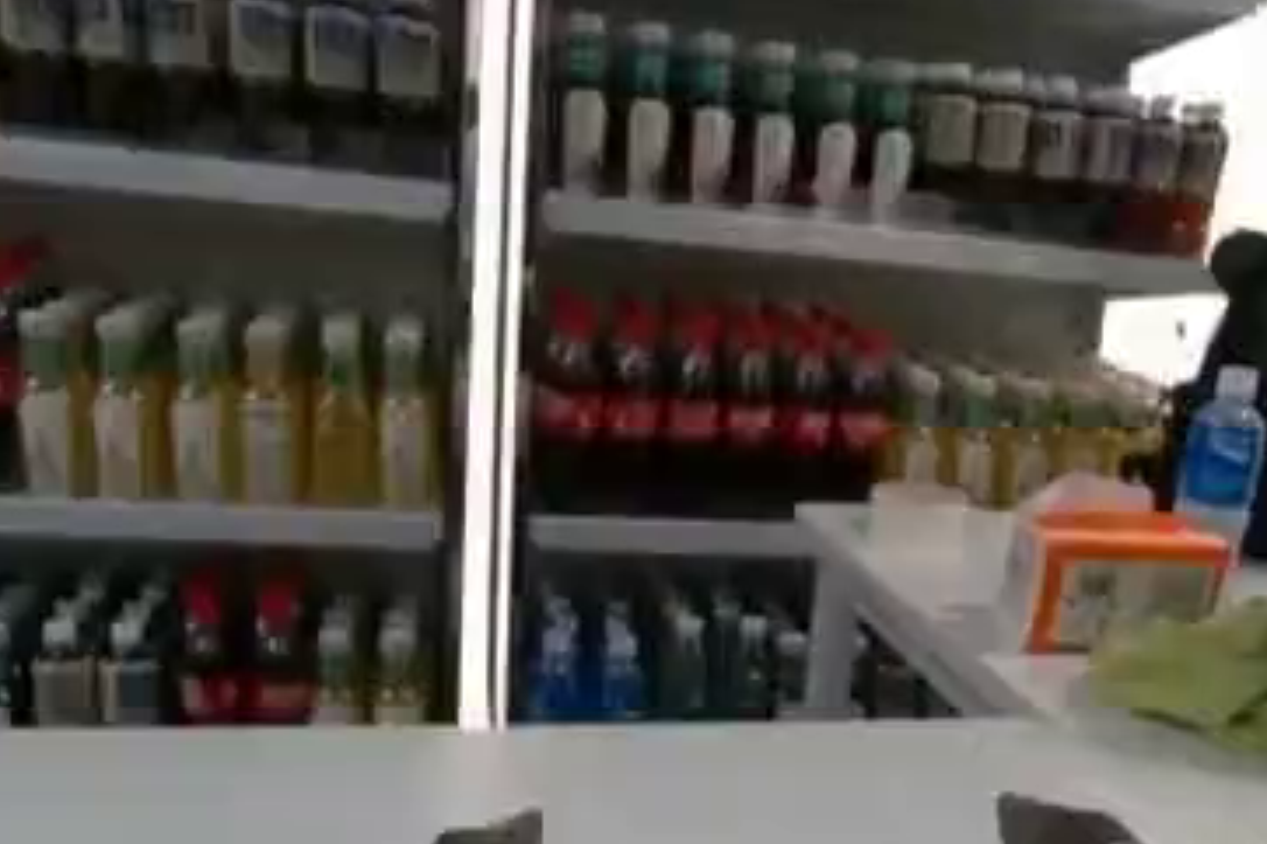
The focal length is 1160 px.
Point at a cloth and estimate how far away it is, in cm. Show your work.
Pixel: (1240, 677)
Endpoints: (1223, 611), (1223, 740)
Size in the image = 740 - 611 = 129 px
True size: about 8.2 cm
Depth = focal length * true size / size in the image = 1160 * 8.2 / 129 = 73.7 cm
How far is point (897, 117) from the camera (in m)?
1.361
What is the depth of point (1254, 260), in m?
1.241
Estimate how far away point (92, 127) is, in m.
1.187
